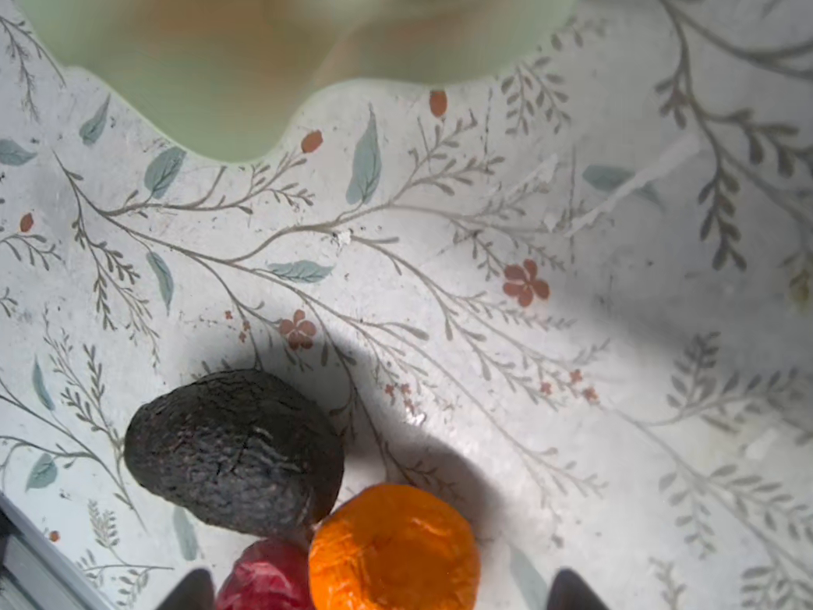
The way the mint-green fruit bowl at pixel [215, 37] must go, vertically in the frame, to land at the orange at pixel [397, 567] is down.
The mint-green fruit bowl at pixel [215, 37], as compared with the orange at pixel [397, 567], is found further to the left in the image.
